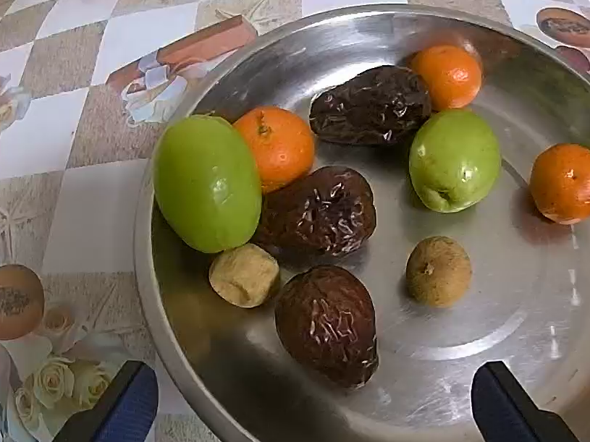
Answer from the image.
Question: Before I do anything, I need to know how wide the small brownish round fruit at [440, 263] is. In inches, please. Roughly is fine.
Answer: 1 inch

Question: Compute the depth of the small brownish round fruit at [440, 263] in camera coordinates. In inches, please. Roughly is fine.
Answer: 6 inches

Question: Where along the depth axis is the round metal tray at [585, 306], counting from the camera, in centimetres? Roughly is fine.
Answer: 17 centimetres

